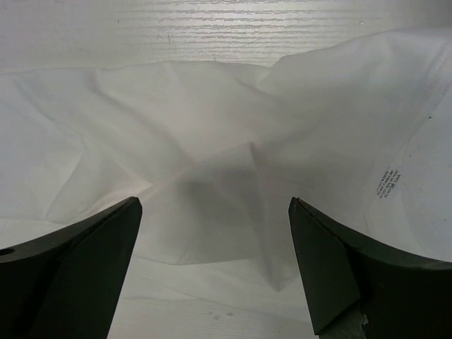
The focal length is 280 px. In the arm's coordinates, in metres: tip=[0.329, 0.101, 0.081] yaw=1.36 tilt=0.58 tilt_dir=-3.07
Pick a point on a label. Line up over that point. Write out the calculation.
Label: at (388, 183)
Going straight down, the gripper lands at: (233, 167)
Error right in the image ≈ 0.113 m
Error up in the image ≈ -0.007 m
Image right, in the arm's axes = (cos(yaw), sin(yaw)) = (cos(1.36), sin(1.36)) = (0.209, 0.978)
Image up, in the arm's axes = (-sin(yaw), cos(yaw)) = (-0.978, 0.209)
Move = error right × image right + error up × image up = 0.113 × (0.209, 0.978) + (-0.007) × (-0.978, 0.209) = (0.030, 0.109) m
Goal = tip + move = (0.329, 0.101) + (0.030, 0.109) = (0.359, 0.210) m
Distance to move = √(0.030² + 0.109²) = 0.113 m
Lined up already (within 0.02 m)? 0.113 ≥ 0.02, so no
